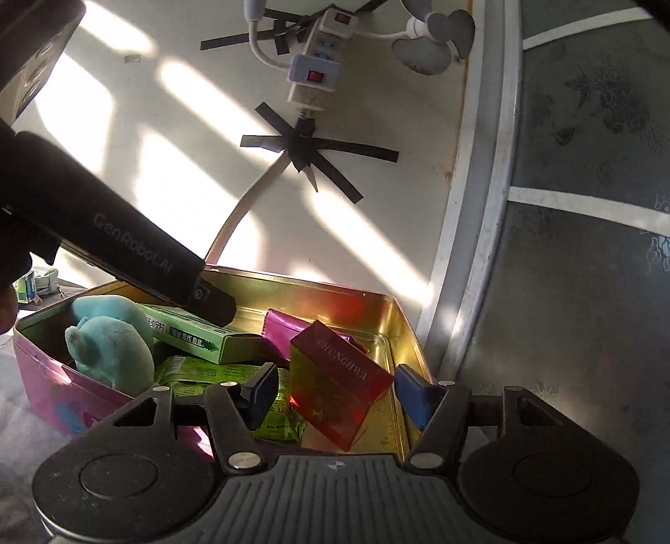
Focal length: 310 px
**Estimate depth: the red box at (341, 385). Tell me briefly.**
13.2 centimeters from the camera.

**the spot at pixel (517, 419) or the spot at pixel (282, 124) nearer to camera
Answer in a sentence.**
The spot at pixel (517, 419) is closest.

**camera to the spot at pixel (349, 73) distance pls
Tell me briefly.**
38.2 centimeters from the camera.

